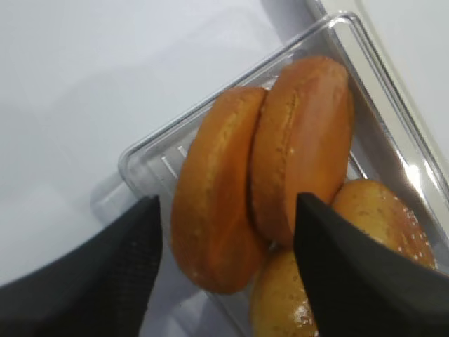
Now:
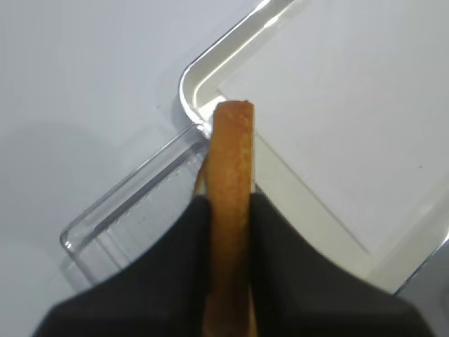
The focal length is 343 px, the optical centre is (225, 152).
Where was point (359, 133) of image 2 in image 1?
out of view
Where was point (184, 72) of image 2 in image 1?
out of view
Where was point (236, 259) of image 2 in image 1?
moved
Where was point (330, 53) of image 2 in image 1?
out of view
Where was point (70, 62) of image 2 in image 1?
out of view
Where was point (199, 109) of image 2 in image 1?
out of view
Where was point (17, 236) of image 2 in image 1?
[19, 117]
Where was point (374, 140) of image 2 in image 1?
out of view
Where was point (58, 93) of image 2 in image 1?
out of view
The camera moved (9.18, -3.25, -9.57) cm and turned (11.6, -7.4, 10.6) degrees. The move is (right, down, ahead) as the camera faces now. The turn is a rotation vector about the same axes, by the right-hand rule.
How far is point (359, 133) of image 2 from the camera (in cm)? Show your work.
Match in image 1: out of view, so can't triangulate
Depth by eye ≈ 32.1 cm
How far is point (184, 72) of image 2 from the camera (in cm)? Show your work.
Match in image 1: out of view, so can't triangulate
Depth by eye ≈ 29.8 cm
